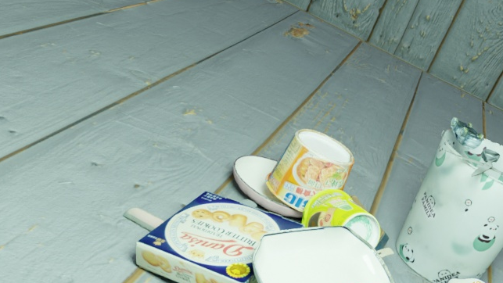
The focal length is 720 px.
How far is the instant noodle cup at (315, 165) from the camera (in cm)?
134.4
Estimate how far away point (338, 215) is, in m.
1.195
